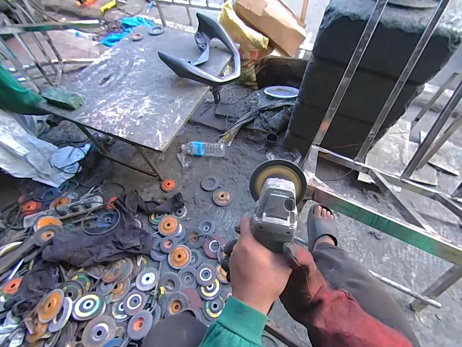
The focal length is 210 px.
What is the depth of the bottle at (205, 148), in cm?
120.5
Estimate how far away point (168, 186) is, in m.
1.096
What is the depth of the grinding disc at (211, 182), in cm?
112.4
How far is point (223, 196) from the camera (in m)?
1.058
